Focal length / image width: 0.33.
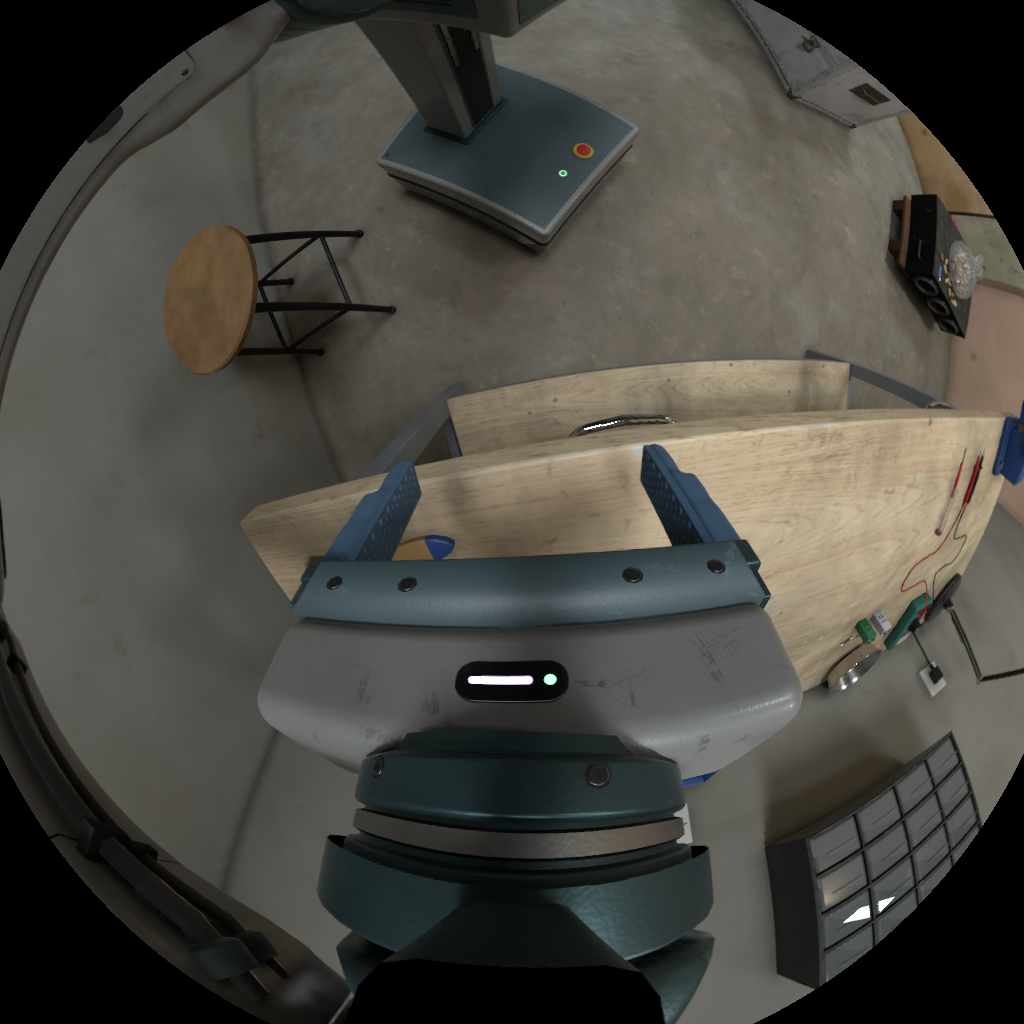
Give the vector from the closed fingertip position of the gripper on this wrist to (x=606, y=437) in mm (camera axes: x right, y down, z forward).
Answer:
(66, -37, 92)

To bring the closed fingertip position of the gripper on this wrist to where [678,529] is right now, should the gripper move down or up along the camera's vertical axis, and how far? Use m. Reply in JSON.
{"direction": "down", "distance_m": 0.027}

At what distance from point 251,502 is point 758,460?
1.10 metres

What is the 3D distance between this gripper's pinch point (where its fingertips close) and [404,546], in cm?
16.5

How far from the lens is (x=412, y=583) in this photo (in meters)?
0.07

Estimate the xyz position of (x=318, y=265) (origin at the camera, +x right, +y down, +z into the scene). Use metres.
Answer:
(-0.661, -0.842, 0.817)

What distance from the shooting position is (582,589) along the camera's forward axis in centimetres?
6.8

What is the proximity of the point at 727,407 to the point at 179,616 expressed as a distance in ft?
4.91

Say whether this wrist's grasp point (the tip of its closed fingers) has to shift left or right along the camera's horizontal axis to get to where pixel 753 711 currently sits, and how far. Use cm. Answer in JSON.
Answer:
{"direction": "right", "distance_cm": 3.2}

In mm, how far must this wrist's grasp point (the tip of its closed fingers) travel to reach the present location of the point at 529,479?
91

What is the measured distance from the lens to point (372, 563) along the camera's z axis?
82 millimetres

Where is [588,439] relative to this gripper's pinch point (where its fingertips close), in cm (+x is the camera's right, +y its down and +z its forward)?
(5.2, -3.6, 9.6)

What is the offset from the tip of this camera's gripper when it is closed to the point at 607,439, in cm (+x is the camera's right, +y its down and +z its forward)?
(6.6, -3.5, 8.9)

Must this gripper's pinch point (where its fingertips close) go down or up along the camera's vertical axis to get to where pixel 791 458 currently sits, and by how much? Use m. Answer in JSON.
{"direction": "up", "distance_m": 0.026}

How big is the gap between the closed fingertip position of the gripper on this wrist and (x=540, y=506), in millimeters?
105

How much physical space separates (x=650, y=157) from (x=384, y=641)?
52.41 inches

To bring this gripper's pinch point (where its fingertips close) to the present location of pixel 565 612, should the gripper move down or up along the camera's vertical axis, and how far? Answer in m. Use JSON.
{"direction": "down", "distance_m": 0.040}

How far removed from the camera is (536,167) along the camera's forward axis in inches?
19.59

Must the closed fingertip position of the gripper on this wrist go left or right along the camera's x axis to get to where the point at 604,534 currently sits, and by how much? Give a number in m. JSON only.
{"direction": "right", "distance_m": 0.069}

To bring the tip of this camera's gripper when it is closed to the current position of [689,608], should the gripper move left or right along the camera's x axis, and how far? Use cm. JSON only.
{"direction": "right", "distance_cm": 2.8}
